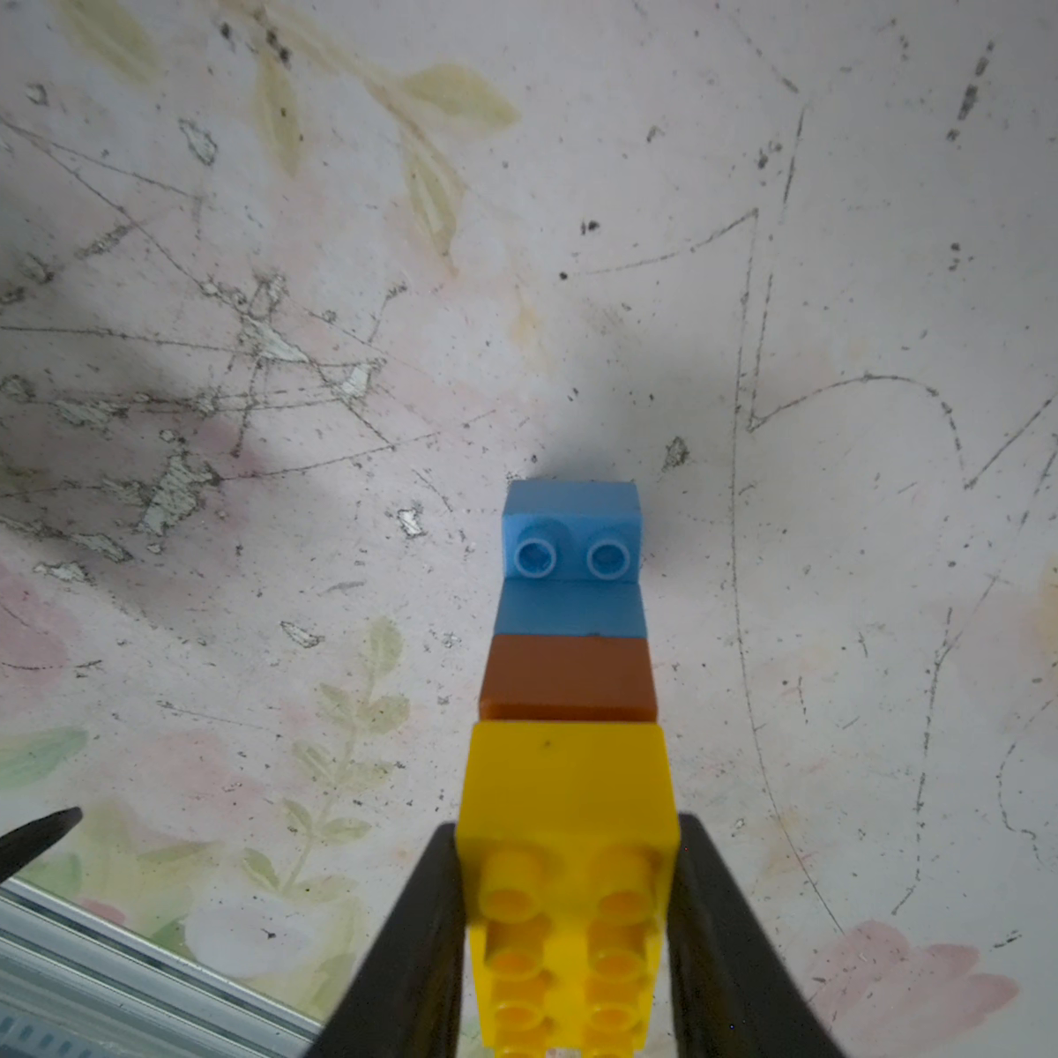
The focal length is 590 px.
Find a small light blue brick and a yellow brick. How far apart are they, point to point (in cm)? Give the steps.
Small light blue brick: at (568, 523), depth ≈ 13.2 cm
Yellow brick: at (568, 809), depth ≈ 8.7 cm
Offset across the image ≈ 3.9 cm
Depth offset = 13.2 - 8.7 = 4.5 cm
Distance = sqrt(offset across the image^2 + depth offset^2) = sqrt(3.9^2 + 4.5^2) = 6.0 cm
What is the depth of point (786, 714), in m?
0.23
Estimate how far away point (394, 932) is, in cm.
7.2
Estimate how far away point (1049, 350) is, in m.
0.17
